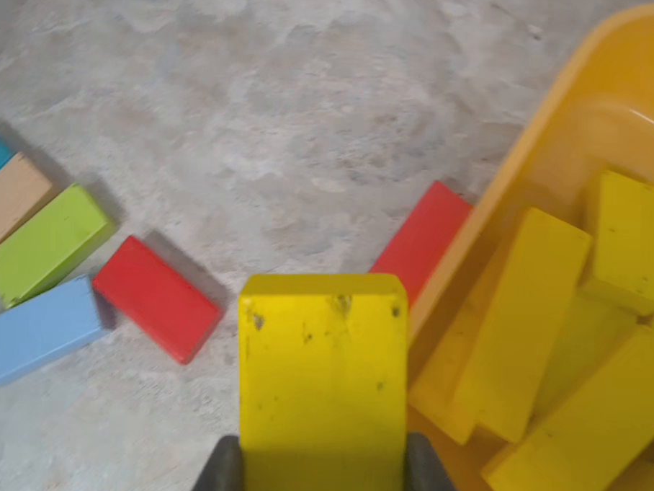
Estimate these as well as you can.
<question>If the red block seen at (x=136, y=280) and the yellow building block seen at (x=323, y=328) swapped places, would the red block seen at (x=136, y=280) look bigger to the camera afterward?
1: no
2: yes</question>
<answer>2</answer>
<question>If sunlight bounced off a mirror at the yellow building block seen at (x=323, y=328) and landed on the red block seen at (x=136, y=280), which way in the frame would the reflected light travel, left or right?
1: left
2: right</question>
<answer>1</answer>
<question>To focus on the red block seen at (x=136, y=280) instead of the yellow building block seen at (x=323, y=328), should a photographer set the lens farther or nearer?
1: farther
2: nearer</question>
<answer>1</answer>
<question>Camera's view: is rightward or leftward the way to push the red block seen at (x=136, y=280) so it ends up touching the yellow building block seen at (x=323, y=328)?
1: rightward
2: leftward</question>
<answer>1</answer>
